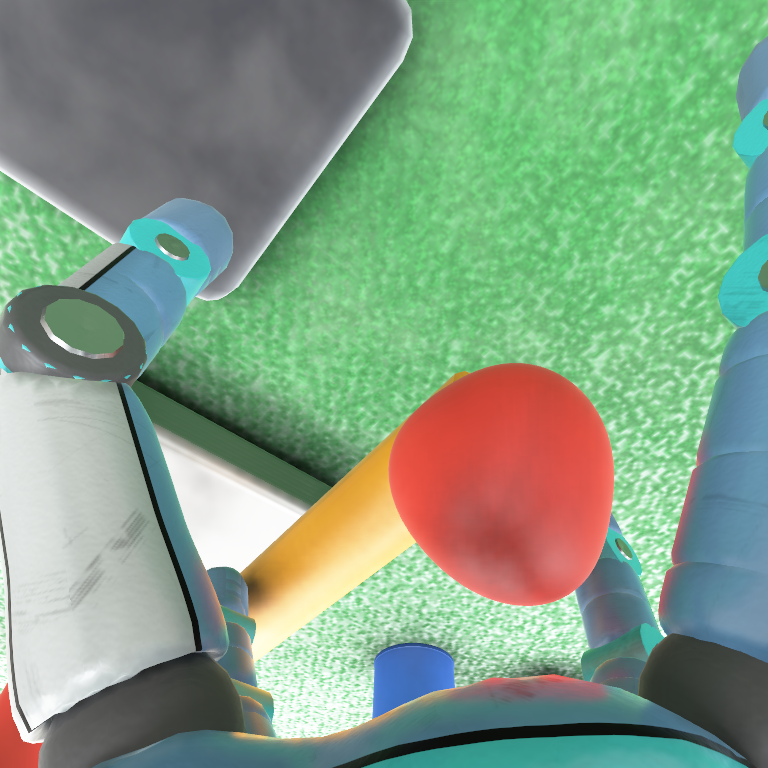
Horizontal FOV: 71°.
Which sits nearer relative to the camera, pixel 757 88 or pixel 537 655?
pixel 757 88

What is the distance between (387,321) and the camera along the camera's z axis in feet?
0.857

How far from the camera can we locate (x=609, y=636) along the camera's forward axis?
0.111 metres

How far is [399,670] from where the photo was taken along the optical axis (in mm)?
420

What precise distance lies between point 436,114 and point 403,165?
0.88 inches

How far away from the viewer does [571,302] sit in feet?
0.826

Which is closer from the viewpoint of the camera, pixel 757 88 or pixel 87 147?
pixel 757 88

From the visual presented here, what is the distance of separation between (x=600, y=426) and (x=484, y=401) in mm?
23

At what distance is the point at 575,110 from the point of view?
0.205 m

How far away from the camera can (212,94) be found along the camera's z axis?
0.179 m

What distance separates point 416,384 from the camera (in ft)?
0.928

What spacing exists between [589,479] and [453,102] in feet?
0.547

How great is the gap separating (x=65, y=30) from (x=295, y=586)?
0.608ft

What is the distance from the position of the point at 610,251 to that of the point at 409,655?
342 mm

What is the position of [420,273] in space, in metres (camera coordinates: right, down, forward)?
(0.017, -0.050, 0.246)

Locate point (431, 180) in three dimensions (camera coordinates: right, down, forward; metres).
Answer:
(0.020, -0.084, 0.221)

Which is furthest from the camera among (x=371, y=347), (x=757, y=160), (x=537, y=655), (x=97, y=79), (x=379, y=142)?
(x=537, y=655)

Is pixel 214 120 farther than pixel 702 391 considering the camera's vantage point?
No

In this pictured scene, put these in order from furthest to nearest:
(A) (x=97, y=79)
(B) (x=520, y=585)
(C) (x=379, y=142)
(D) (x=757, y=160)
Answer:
(C) (x=379, y=142) → (A) (x=97, y=79) → (B) (x=520, y=585) → (D) (x=757, y=160)

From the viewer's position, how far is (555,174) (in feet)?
0.717

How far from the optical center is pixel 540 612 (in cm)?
40.3

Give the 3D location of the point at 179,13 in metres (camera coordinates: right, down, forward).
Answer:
(-0.063, -0.114, 0.166)

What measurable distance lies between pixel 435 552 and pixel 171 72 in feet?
0.566
